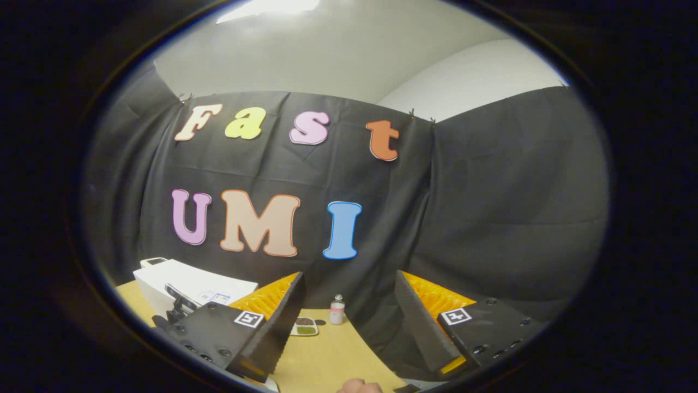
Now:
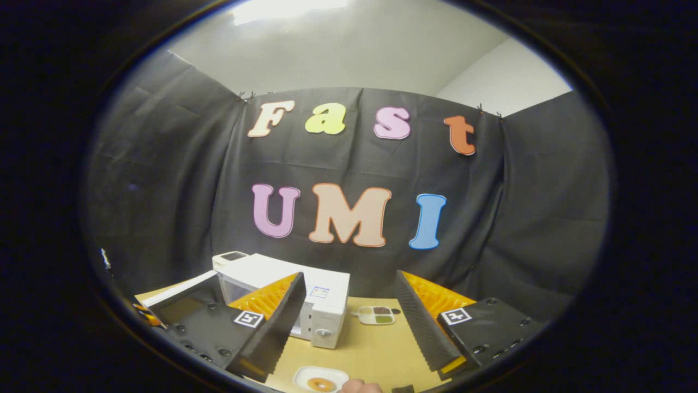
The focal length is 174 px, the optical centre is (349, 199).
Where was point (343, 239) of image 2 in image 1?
[253, 248]
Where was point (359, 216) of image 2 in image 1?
[267, 224]
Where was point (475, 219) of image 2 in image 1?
[397, 227]
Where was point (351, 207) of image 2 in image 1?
[258, 215]
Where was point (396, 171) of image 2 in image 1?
[307, 178]
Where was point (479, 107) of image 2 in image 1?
[410, 112]
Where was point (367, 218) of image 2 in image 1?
[275, 226]
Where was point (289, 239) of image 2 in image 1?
[204, 246]
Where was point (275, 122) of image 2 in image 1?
[200, 126]
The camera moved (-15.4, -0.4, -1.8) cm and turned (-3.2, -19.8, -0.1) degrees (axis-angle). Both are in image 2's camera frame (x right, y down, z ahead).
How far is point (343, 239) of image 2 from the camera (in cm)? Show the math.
Match in image 1: (253, 248)
Lens distortion: too large to triangulate
Depth by eye ≈ 82.7 cm
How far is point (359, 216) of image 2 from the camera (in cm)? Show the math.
Match in image 1: (267, 224)
Lens distortion: too large to triangulate
Depth by eye ≈ 82.8 cm
